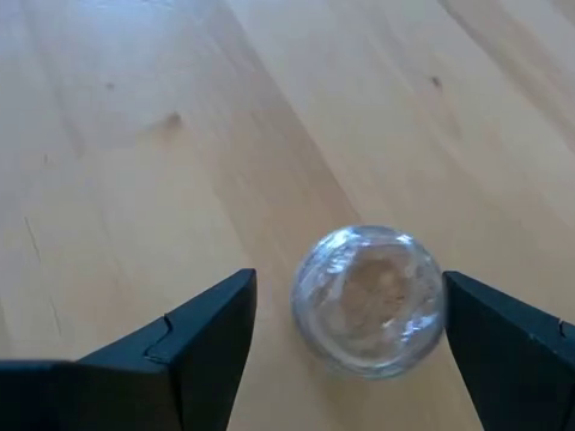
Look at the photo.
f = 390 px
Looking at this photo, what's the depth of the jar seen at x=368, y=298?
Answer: 91 mm.
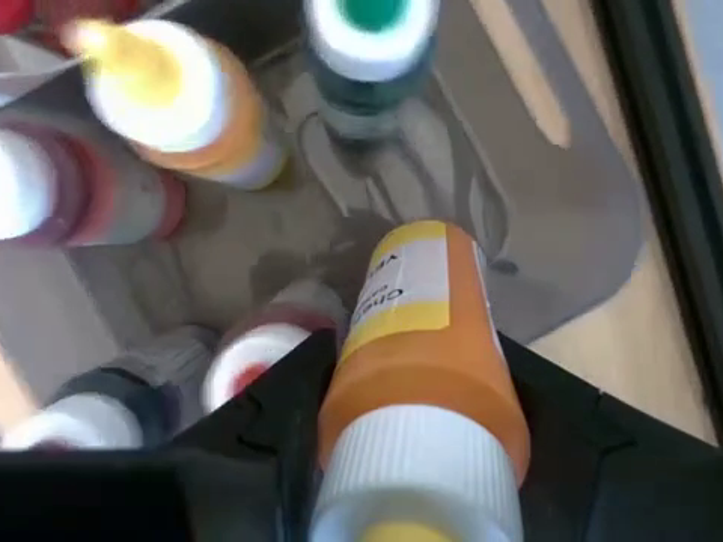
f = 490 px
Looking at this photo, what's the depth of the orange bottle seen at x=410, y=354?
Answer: 74 mm.
